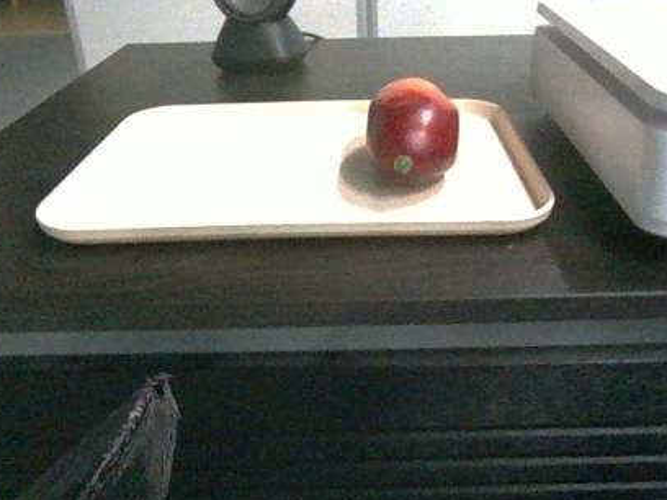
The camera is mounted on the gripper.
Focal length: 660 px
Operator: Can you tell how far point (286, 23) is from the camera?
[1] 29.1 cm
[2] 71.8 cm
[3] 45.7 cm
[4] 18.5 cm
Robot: 2
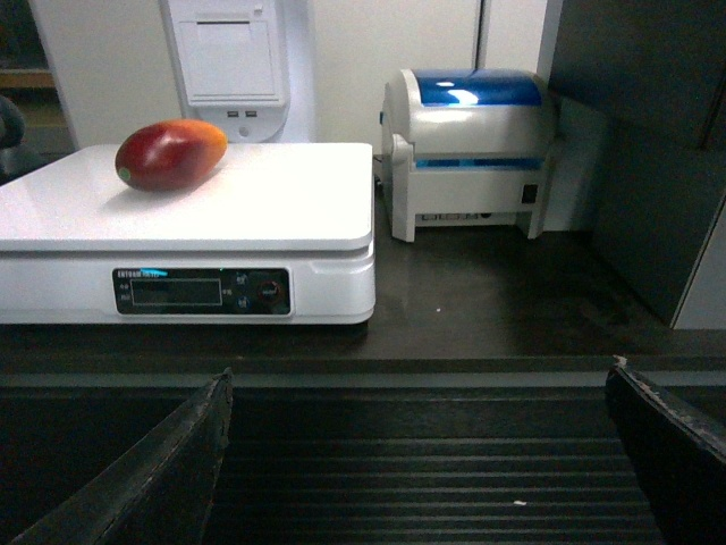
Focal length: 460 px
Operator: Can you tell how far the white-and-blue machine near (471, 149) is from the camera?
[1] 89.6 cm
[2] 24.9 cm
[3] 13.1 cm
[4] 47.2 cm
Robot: 4
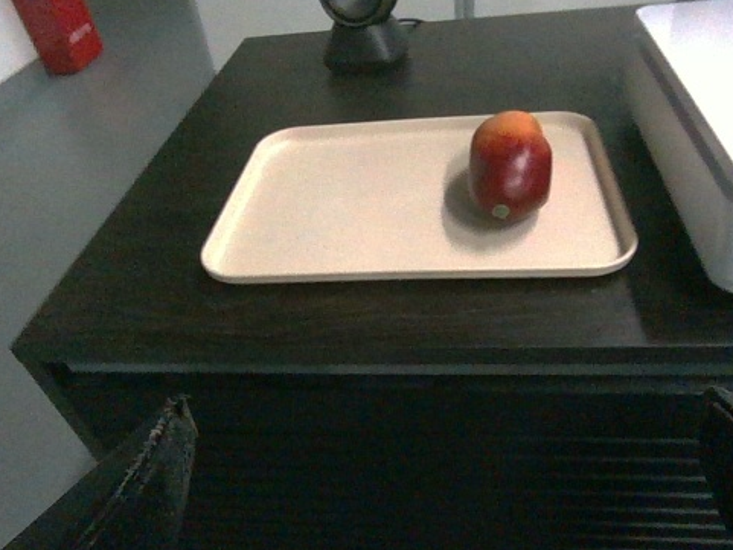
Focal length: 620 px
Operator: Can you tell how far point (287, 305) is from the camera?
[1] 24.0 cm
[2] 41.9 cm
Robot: 2
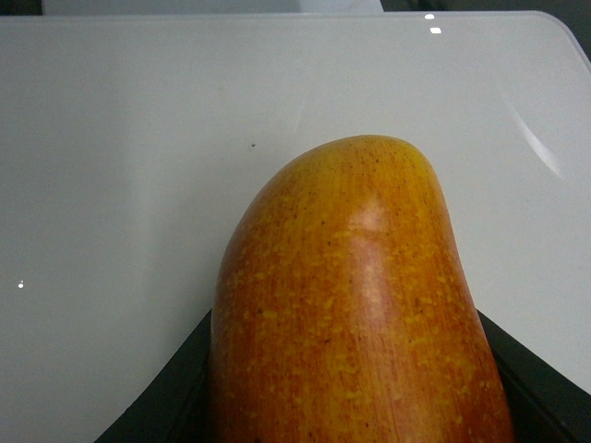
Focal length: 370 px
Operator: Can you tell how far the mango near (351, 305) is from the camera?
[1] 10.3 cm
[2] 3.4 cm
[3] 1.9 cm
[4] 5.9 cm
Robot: 4
